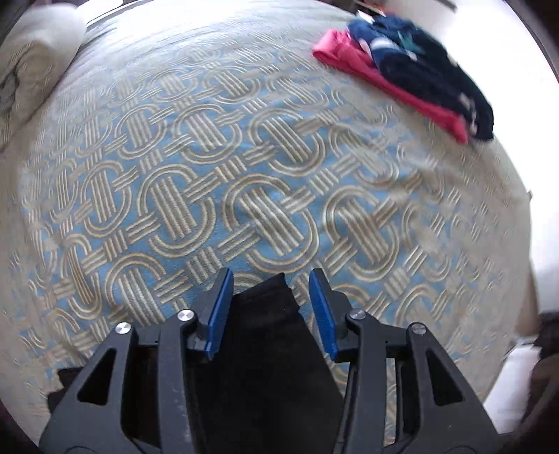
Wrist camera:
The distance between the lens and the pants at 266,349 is 13 centimeters.
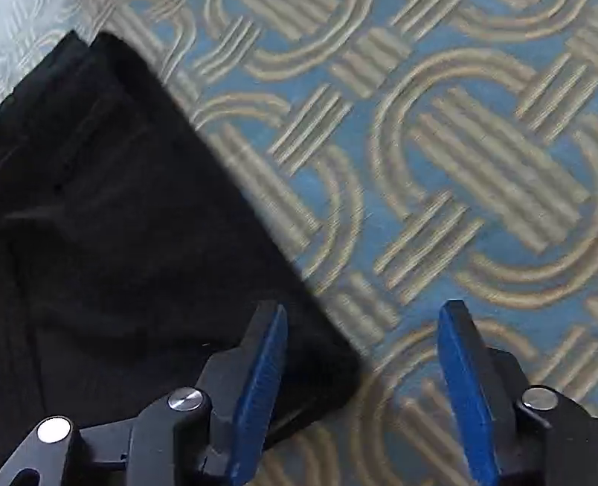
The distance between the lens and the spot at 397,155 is 15 centimeters.
